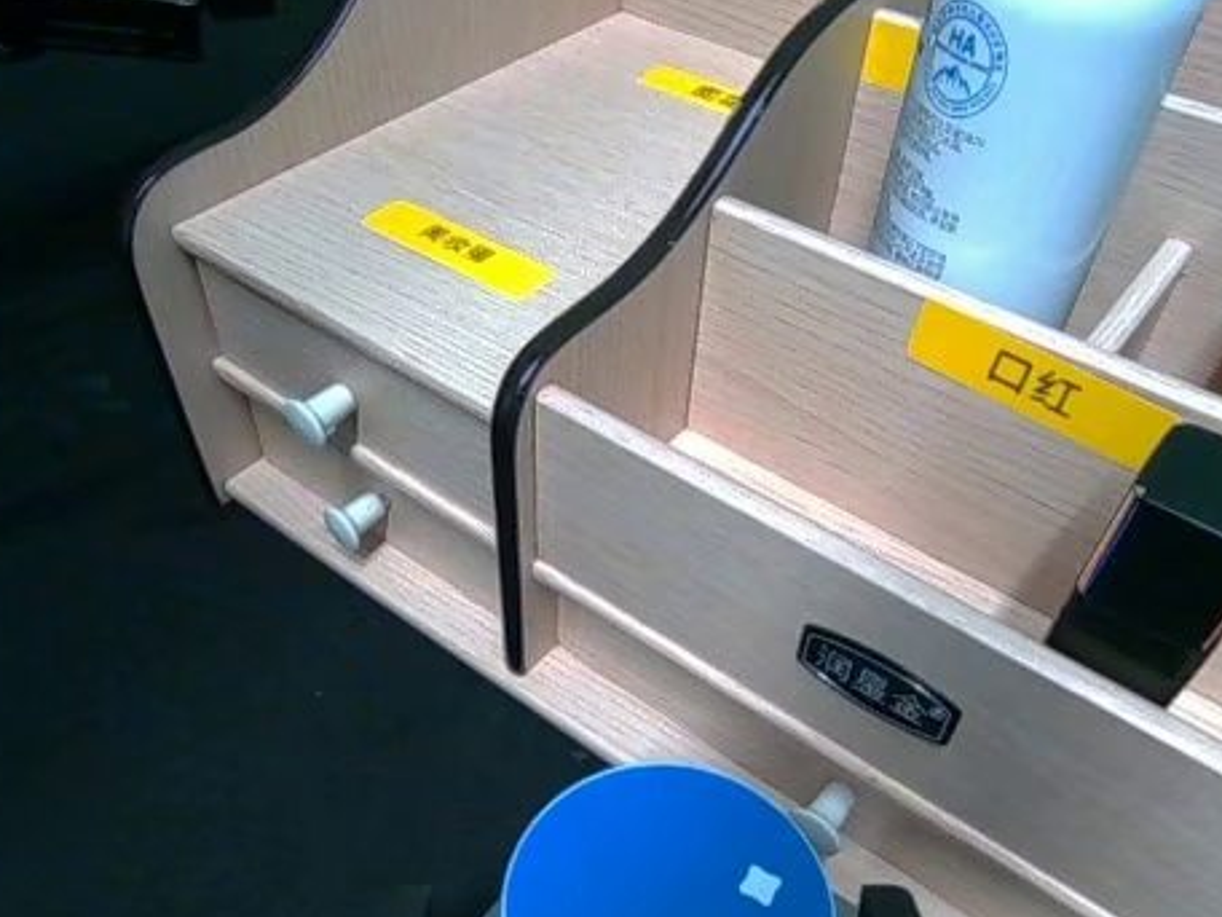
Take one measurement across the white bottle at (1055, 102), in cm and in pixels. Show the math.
Physical size ≈ 4.2 cm
Edge pixels: (920, 49), (1144, 138)
Apparent size = √((1144 - 920)² + (138 - 49)²) = 241 px
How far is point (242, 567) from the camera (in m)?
0.284
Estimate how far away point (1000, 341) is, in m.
0.191
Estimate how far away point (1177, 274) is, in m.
0.215
